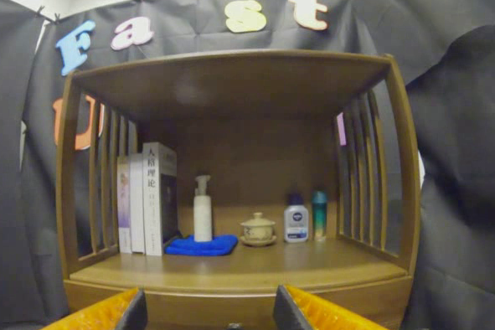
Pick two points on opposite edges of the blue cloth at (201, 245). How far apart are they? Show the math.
Actual span ≈ 14.6 cm
Edges: (167, 246), (235, 245)
Span in the image = √((235 - 167)² + (246 - 245)²) = 68 px
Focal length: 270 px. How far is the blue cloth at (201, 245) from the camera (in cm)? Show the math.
Distance = focal length × actual span / span in the image = 270 × 14.6 / 68 = 58.0 cm
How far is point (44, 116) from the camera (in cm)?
101.2
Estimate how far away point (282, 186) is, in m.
0.676
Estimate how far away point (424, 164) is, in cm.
83.7
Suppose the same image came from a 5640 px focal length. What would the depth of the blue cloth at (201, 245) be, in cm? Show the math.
Distance = focal length × actual span / span in the image = 5640 × 14.6 / 68 = 1210.9 cm
